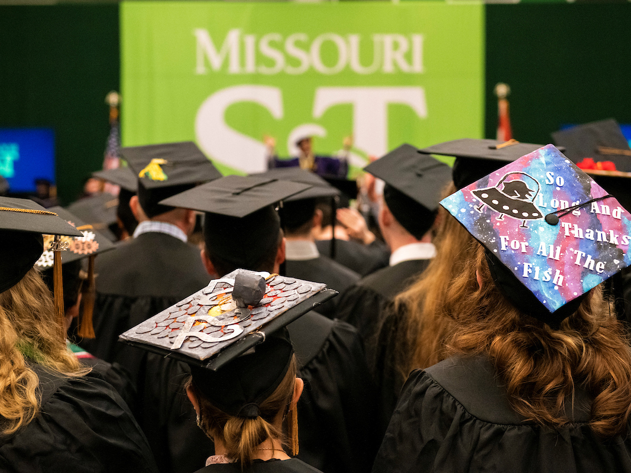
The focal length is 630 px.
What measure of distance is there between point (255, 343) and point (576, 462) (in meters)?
0.74

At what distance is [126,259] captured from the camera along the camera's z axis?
110 inches

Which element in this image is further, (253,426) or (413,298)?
(413,298)

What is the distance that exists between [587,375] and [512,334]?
179 millimetres

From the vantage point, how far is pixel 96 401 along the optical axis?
5.07ft

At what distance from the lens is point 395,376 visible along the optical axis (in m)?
2.47

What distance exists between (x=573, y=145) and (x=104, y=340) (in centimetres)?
244

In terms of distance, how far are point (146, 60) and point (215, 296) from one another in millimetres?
10108

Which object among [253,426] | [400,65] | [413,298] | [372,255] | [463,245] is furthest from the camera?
[400,65]

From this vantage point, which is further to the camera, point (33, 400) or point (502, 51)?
point (502, 51)

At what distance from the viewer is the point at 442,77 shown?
34.7 ft

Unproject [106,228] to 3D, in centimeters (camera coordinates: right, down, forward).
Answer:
(-145, -6, 439)

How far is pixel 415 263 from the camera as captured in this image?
2.81 m

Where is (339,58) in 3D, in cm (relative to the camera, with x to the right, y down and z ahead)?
(39, -297, 1060)

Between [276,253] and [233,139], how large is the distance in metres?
8.42

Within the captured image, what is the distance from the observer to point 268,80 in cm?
1059

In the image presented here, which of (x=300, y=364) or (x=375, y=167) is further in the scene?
(x=375, y=167)

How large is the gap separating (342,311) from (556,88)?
9.74 m

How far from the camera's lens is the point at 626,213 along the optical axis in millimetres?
1523

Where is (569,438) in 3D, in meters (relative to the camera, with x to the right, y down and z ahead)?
(0.54, 0.43, 1.35)

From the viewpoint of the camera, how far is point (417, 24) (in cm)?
1052

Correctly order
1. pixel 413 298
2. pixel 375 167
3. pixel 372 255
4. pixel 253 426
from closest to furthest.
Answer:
pixel 253 426
pixel 413 298
pixel 375 167
pixel 372 255

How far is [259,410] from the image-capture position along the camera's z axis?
136 centimetres
